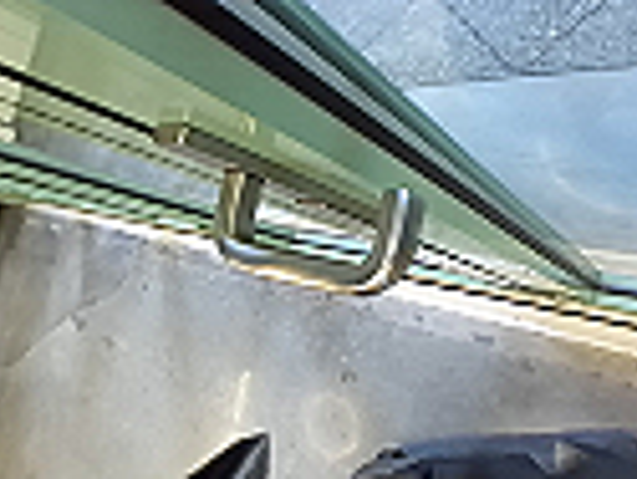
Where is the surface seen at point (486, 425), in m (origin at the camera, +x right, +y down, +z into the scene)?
(0.423, 0.469, 1.126)

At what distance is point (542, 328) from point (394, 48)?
0.913 m

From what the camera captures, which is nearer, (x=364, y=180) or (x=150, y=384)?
(x=364, y=180)

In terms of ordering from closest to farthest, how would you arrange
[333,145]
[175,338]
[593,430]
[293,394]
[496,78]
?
[333,145], [593,430], [496,78], [293,394], [175,338]

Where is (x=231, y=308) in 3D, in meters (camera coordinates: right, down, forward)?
(-0.337, 0.271, 1.830)

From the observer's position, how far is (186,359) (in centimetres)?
194.3

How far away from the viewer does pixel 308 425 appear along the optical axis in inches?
58.17

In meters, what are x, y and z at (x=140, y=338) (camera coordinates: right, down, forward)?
(-0.819, 0.460, 2.183)

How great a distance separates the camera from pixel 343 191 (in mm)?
345

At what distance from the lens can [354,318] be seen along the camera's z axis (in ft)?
4.767

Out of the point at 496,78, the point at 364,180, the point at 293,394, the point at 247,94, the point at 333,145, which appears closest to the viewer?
the point at 247,94

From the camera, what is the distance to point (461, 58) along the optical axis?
4.352 feet

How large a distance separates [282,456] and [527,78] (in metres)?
1.362

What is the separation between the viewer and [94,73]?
0.217 m

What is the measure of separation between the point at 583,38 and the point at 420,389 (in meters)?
1.039

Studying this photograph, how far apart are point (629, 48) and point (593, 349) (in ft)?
2.433

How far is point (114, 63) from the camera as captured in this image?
194 millimetres

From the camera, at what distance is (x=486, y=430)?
1.124 metres

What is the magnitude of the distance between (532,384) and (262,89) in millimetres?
1110

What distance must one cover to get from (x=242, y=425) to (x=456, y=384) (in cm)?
83.0

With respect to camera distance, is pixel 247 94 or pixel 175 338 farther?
pixel 175 338

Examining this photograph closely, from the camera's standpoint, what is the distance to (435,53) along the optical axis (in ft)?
4.428

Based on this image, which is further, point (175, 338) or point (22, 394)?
point (22, 394)
